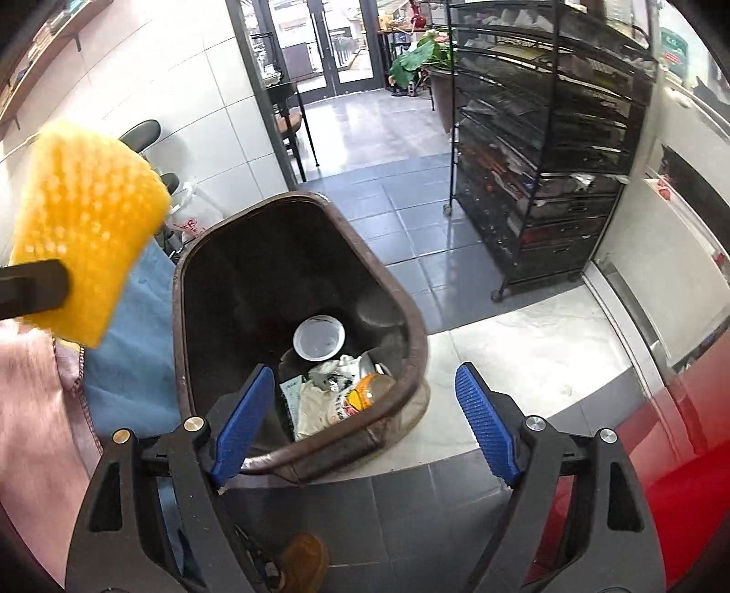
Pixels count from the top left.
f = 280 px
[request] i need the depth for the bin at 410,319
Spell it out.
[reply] Twenty-one centimetres.
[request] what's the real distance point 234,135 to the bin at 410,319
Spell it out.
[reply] One hundred twenty-two centimetres.
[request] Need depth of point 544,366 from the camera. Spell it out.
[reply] Sixty-four centimetres.
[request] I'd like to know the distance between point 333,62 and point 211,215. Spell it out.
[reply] Three hundred forty-one centimetres.
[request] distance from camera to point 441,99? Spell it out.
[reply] One hundred forty-five centimetres.
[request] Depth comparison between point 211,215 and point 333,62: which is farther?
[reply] Point 333,62.
